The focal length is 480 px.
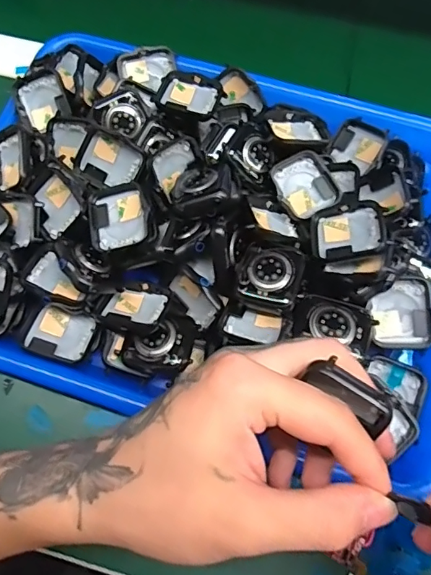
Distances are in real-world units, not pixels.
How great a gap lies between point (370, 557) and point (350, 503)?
125 mm

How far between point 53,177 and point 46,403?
0.473 feet

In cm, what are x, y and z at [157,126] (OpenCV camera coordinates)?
(-4.0, -11.1, 32.0)

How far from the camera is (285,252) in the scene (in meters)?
0.292

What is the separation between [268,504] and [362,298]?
14.9 centimetres

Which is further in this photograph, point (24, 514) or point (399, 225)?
point (399, 225)

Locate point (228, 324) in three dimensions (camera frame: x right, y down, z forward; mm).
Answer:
(7, 20, 286)

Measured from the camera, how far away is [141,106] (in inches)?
12.51

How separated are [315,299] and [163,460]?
144 millimetres

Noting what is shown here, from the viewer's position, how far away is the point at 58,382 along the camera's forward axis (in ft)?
0.943

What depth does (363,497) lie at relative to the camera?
0.636 feet

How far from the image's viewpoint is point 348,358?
21.8 cm

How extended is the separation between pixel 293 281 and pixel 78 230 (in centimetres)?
13.7

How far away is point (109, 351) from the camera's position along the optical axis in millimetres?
301

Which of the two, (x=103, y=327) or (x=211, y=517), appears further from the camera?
(x=103, y=327)

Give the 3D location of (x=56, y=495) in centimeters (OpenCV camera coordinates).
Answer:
(-6.4, 8.2, 20.0)

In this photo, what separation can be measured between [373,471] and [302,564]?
0.422 ft

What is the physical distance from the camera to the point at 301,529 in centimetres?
18.4

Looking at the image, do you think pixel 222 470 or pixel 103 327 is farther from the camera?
pixel 103 327

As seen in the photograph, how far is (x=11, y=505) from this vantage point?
0.204 meters

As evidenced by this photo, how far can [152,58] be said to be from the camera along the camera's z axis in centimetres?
34.1
